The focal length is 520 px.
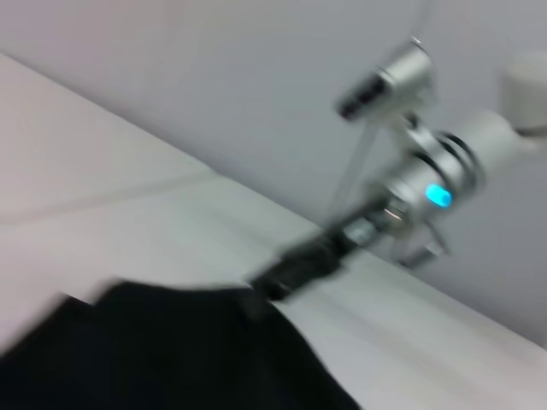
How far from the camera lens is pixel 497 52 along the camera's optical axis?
750 millimetres

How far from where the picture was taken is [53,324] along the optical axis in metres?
0.383

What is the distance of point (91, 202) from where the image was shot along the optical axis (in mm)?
599

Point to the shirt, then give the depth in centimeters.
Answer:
[170,350], 39.8 centimeters

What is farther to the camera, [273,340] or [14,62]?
[14,62]

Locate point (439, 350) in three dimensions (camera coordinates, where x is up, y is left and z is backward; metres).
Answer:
(-0.169, -0.203, -0.620)

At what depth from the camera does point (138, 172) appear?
749 mm

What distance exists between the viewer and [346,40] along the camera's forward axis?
819mm

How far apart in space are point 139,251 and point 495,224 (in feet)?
1.803

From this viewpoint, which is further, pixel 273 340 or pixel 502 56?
pixel 502 56

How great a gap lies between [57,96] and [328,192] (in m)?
0.507

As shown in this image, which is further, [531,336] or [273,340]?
[531,336]

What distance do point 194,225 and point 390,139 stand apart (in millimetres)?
360

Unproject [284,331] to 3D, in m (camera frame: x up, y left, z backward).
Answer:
(-0.116, -0.015, -0.489)

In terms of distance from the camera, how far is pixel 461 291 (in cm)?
84.0

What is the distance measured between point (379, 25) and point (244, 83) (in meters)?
0.238

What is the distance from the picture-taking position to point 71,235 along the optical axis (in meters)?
0.513

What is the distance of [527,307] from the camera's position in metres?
0.810
